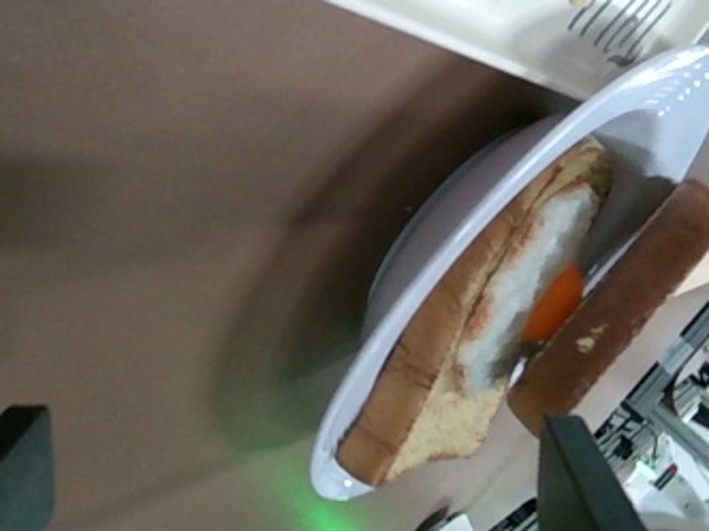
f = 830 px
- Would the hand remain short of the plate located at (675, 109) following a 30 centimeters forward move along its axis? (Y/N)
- N.
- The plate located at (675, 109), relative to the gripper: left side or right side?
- Right.
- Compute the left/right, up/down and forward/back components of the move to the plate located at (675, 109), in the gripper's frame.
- Right: 13.4 centimeters, up: 6.3 centimeters, forward: 15.5 centimeters.
